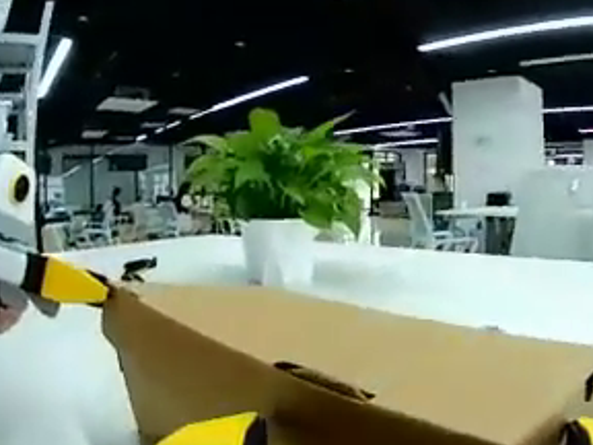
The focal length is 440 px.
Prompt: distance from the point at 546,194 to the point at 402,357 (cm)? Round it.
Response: 108 cm

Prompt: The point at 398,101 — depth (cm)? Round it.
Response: 526 cm

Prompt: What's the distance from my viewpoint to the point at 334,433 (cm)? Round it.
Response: 11 cm

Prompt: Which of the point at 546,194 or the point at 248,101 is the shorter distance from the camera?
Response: the point at 546,194

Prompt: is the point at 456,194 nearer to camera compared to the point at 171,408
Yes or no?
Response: no

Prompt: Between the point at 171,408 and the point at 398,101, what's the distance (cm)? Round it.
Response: 547 cm

